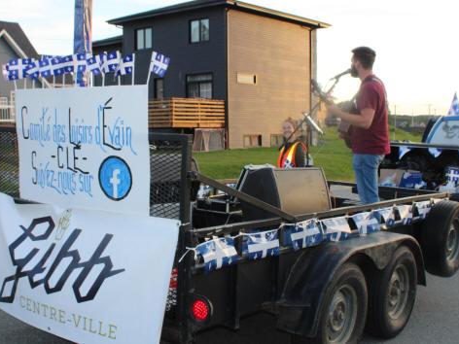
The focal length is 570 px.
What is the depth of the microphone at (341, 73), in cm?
538.7
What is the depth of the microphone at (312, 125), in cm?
525.0
